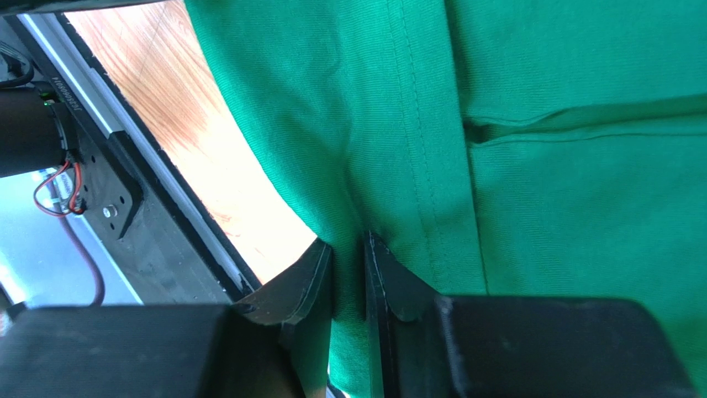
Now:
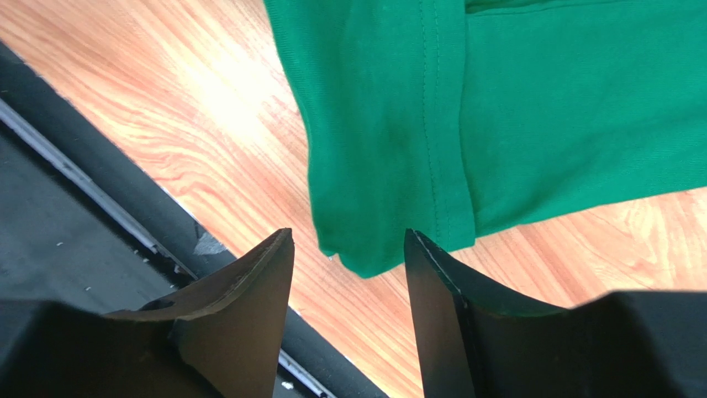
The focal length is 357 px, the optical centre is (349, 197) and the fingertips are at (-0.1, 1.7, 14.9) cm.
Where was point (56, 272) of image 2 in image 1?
[180, 281]
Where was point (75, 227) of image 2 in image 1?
[186, 254]
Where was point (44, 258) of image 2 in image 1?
[174, 270]
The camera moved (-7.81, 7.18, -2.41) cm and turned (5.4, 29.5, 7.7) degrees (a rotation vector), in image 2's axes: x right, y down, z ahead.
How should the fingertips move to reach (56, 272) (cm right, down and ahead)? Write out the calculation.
In image 1: (180, 281)
Lens distortion: small
With the camera's turn undone = (180, 281) rotated by (-5.4, -29.5, -7.7) degrees = (-146, 431)
Parallax in x = -146 - 56 = -202 px
Pixels from centre = -146 - 349 = -495 px
Depth = (focal length * move right - pixels from centre * move ahead) / parallax = (357 * (-7.81) - (-495) * (-2.41)) / (-202) = (-2788.17 - 1192.95) / (-202) = -3981.12 / (-202) = 19.7 cm
Right of the camera ≈ -16.4 cm
Down from the camera ≈ 4.2 cm
From the fingertips = (right, down, depth) - fingertips = (-16.4, 4.2, 19.7) - (-0.1, 1.7, 14.9) = (-16.3, 2.5, 4.8) cm
Between the fingers? no
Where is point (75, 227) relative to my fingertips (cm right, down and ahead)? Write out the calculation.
In image 1: (186, 254)
Lens distortion: small
With the camera's turn undone = (186, 254) rotated by (-5.4, -29.5, -7.7) degrees = (-134, 383)
Parallax in x = -134 - 75 = -209 px
Pixels from centre = -134 - 349 = -483 px
Depth = (focal length * move right - pixels from centre * move ahead) / parallax = (357 * (-7.81) - (-483) * (-2.41)) / (-209) = (-2788.17 - 1164.03) / (-209) = -3952.2 / (-209) = 18.9 cm
Right of the camera ≈ -14.7 cm
Down from the camera ≈ 1.6 cm
From the fingertips = (right, down, depth) - fingertips = (-14.7, 1.6, 18.9) - (-0.1, 1.7, 14.9) = (-14.6, -0.1, 4.0) cm
Between the fingers? no
